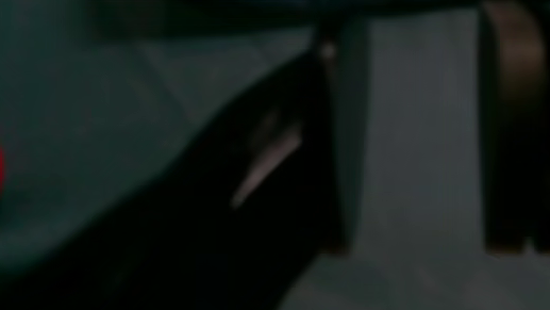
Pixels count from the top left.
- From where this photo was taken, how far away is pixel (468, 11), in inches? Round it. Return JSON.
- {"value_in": 8}
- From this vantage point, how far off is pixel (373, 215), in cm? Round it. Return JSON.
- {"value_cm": 22}
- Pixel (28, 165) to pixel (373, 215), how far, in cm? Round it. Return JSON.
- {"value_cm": 13}
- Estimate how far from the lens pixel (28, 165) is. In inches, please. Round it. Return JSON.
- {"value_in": 10}
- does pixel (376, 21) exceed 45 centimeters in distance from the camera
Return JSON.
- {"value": false}
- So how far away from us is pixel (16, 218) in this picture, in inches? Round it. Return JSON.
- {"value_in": 10}
